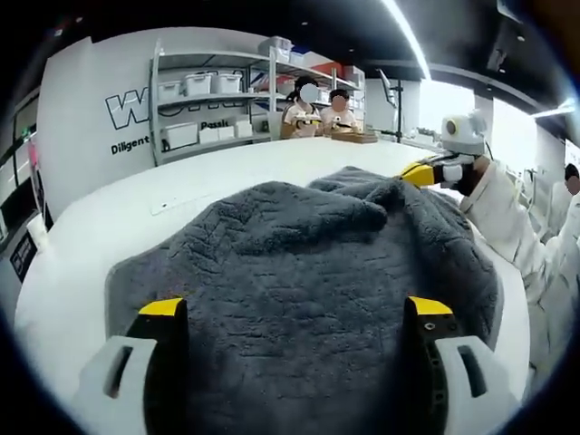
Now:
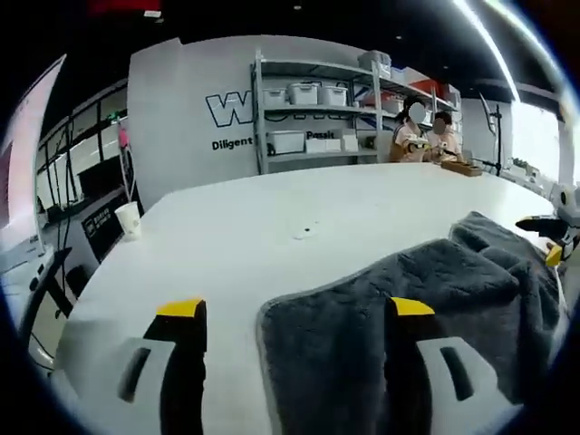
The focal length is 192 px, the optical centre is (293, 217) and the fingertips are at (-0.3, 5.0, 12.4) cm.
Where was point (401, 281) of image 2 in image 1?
[218, 225]
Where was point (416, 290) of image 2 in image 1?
[234, 233]
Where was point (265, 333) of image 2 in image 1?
[108, 289]
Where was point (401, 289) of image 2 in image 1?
[217, 234]
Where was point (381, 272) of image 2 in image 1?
[197, 222]
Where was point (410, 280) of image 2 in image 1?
[228, 223]
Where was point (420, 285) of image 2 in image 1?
[240, 228]
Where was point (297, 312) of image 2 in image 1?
[132, 269]
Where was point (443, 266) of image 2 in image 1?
[270, 206]
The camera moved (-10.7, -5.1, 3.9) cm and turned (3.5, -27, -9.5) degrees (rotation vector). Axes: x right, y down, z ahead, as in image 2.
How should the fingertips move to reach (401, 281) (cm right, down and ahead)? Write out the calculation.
Match in image 1: (218, 225)
Lens distortion: too large to triangulate
Depth by eye ~ 18.1 cm
Right of the camera ~ 12.1 cm
Down from the camera ~ 7.1 cm
From the fingertips = (right, down, depth) - fingertips = (12.1, 7.1, 18.1) - (-0.3, 5.0, 12.4) = (12.4, 2.1, 5.7) cm
Between the fingers? no
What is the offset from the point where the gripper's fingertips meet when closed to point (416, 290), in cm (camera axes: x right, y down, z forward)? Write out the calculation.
Match in image 1: (234, 233)
Lens distortion: too large to triangulate
Depth by eye ~ 17.2 cm
Right of the camera ~ 13.8 cm
Down from the camera ~ 8.2 cm
From the fingertips = (right, down, depth) - fingertips = (13.8, 8.2, 17.2) - (-0.3, 5.0, 12.4) = (14.1, 3.2, 4.8) cm
Between the fingers? no
